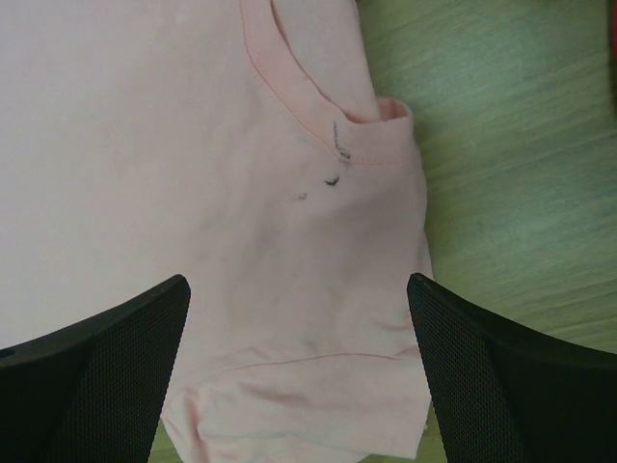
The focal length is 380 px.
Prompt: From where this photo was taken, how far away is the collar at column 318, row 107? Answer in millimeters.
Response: 208 mm

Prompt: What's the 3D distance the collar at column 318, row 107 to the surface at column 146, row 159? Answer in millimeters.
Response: 118 mm

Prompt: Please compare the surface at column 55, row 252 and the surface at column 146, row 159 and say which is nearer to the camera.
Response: the surface at column 146, row 159

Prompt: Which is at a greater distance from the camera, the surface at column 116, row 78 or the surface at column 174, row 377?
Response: the surface at column 174, row 377

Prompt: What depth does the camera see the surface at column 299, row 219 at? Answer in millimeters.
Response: 228 mm

